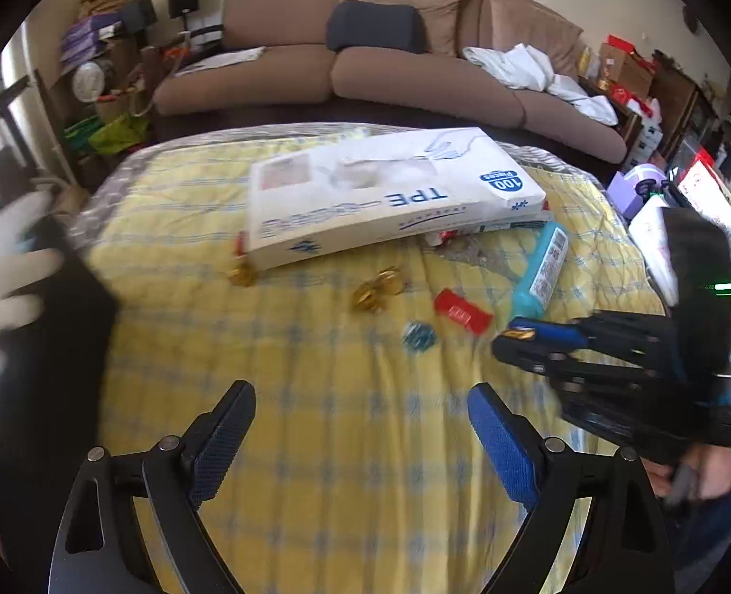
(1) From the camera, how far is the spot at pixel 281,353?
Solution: Approximately 8 inches.
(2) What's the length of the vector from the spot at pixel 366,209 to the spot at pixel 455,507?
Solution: Approximately 9 inches.
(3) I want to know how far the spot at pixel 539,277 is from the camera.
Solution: Approximately 9 inches.
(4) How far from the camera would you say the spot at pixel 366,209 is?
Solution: Approximately 8 inches.
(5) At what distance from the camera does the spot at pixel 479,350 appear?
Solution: Approximately 8 inches.
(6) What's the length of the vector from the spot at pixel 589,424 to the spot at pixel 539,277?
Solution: Approximately 6 inches.
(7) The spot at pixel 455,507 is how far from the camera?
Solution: Approximately 6 inches.
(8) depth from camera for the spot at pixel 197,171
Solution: Approximately 12 inches.
